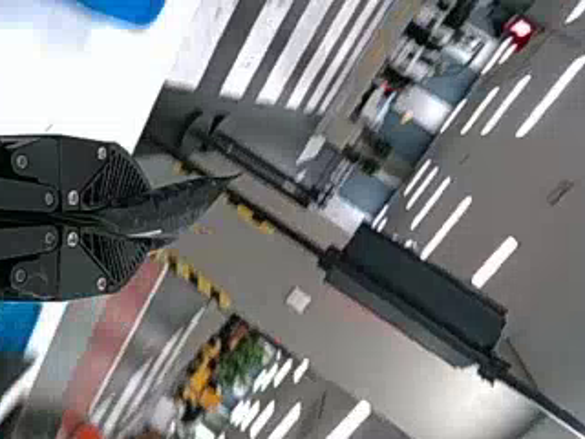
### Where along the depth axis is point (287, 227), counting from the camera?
Point (287, 227) lies at roughly 166.5 cm from the camera.

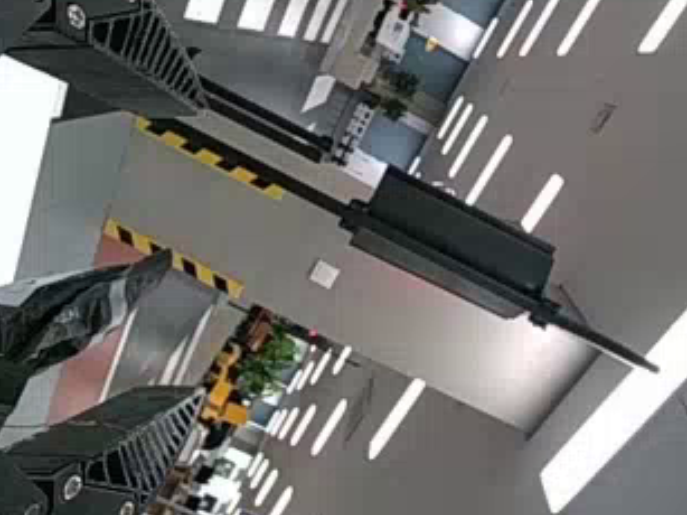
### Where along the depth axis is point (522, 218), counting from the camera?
Point (522, 218) lies at roughly 445.8 cm from the camera.

